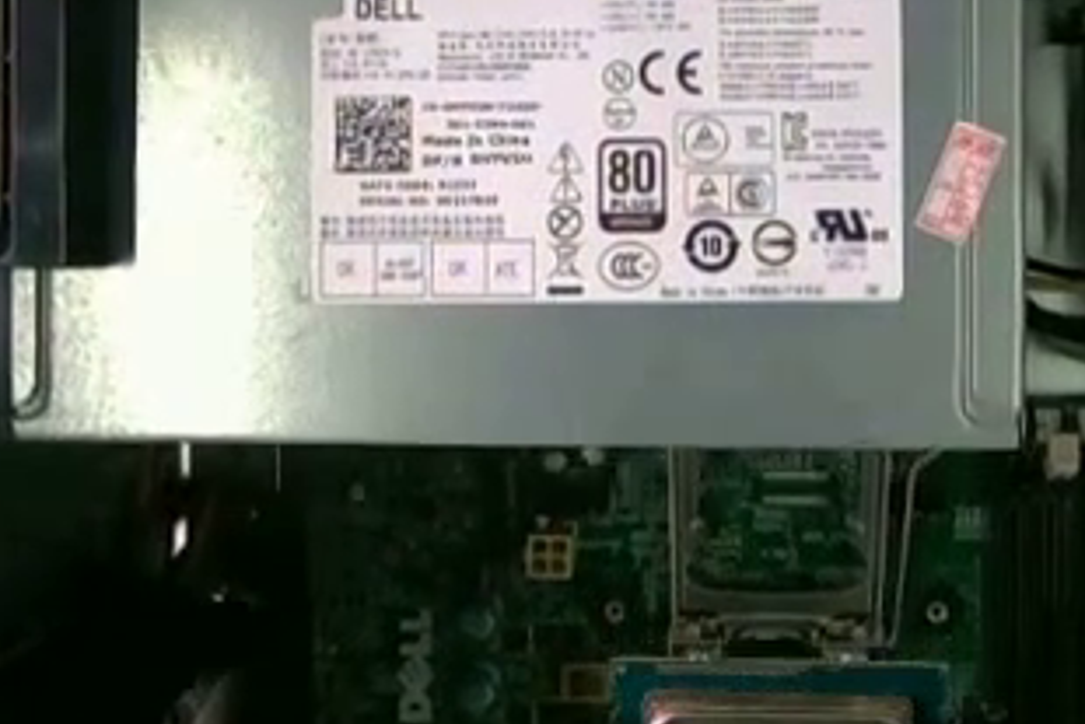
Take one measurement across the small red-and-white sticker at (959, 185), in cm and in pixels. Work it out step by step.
Physical size: about 1.5 cm
Edge pixels: (941, 234), (982, 126)
Size in pixels = sqrt((982 - 941)^2 + (234 - 126)^2) = 116 px
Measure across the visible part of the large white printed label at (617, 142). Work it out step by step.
Physical size: about 7.7 cm
Edge pixels: (311, 145), (899, 140)
Size in pixels = sqrt((899 - 311)^2 + (145 - 140)^2) = 588 px
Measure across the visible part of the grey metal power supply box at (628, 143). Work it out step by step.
Physical size: about 11.6 cm
Edge pixels: (138, 143), (1016, 143)
Size in pixels = 1016 - 138 = 878 px
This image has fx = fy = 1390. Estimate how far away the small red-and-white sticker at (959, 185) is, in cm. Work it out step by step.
Distance = focal length * physical size / size in pixels = 1390 * 1.5 / 116 = 18.0 cm
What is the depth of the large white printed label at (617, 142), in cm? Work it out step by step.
Distance = focal length * physical size / size in pixels = 1390 * 7.7 / 588 = 18.2 cm
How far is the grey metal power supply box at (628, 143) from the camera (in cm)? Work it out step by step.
Distance = focal length * physical size / size in pixels = 1390 * 11.6 / 878 = 18.4 cm
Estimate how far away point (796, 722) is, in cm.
15.5
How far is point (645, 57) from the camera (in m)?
0.182
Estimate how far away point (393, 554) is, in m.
0.321
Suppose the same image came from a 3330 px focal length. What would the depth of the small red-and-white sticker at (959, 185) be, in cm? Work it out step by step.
Distance = focal length * physical size / size in pixels = 3330 * 1.5 / 116 = 43.1 cm
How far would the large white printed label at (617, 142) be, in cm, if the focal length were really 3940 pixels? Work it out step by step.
Distance = focal length * physical size / size in pixels = 3940 * 7.7 / 588 = 51.6 cm
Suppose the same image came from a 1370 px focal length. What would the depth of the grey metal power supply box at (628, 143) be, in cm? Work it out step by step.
Distance = focal length * physical size / size in pixels = 1370 * 11.6 / 878 = 18.1 cm
